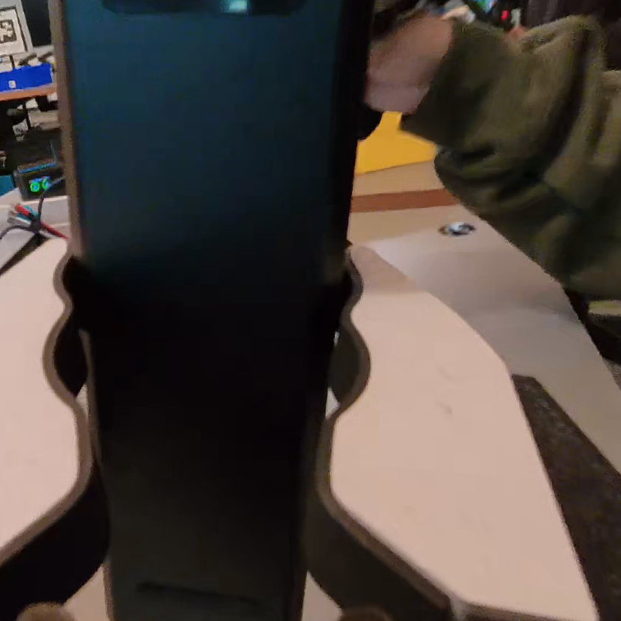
Query: Pixel (4, 471) or pixel (427, 394), which one's closer?
Result: Pixel (4, 471), by the look of it.
Query: Which of these two is further from the camera: pixel (83, 83), pixel (16, 120)?
Result: I think pixel (16, 120).
Query: Quick sanity check: pixel (506, 411) more than 21 centimetres out from the camera? Answer yes or no.
Result: No.
